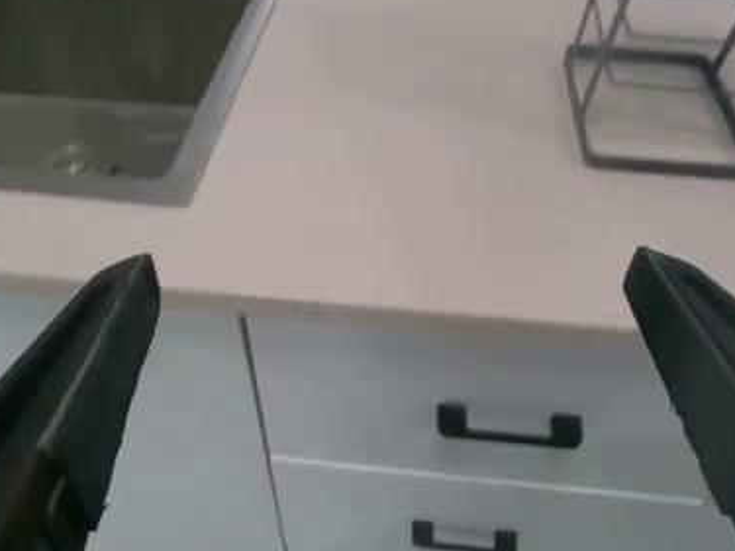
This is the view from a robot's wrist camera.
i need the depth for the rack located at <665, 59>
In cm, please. Roughly 51.3 cm.
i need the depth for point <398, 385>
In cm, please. The depth is 41.0 cm.
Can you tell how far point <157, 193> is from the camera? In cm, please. I'd say 37.2 cm.
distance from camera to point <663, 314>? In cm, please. I'd say 11.8 cm.
